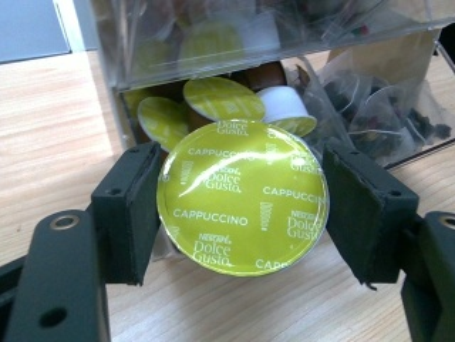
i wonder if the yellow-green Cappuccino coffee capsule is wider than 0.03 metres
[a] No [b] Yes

[b]

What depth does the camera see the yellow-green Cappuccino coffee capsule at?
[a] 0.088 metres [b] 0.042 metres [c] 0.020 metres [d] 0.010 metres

[a]

